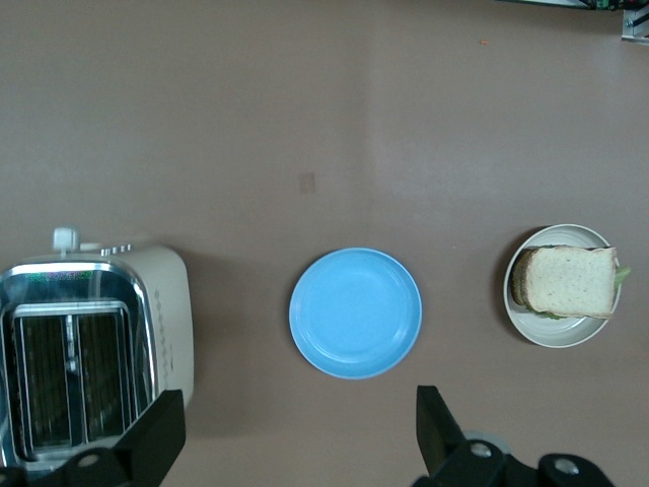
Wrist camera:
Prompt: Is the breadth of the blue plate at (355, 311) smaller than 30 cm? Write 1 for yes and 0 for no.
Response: 1

